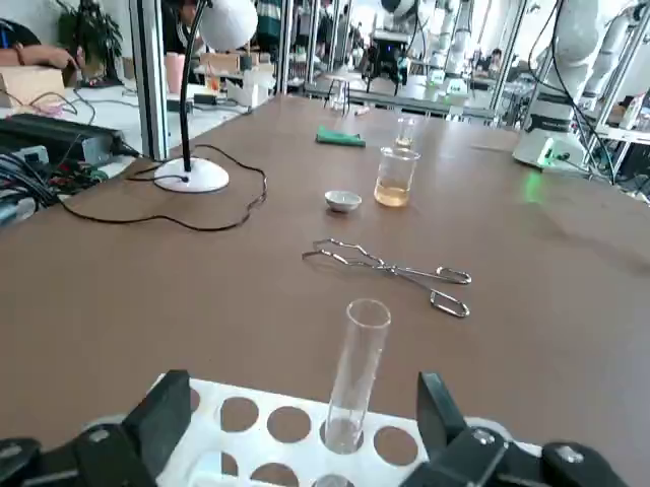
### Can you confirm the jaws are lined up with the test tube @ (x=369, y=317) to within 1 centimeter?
No

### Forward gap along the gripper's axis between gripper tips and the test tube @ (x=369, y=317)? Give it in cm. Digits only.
1.4

